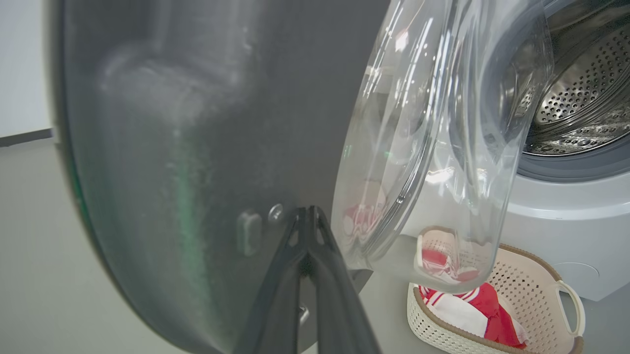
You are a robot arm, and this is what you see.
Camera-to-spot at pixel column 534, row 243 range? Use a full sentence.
Relative to the camera, the spot at pixel column 534, row 243 sits at a depth of 485 mm.
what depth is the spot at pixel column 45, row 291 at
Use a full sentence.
Relative to the camera, the spot at pixel column 45, row 291 sits at a depth of 546 mm.
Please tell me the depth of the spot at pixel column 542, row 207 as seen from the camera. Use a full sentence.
Relative to the camera, the spot at pixel column 542, row 207 sits at a depth of 452 mm.
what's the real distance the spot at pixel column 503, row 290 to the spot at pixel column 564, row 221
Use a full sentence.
The spot at pixel column 564, row 221 lies at a distance from the spot at pixel column 503, row 290 of about 203 mm.
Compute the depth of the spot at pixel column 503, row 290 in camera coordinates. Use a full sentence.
The camera's distance to the spot at pixel column 503, row 290 comes out to 528 mm.
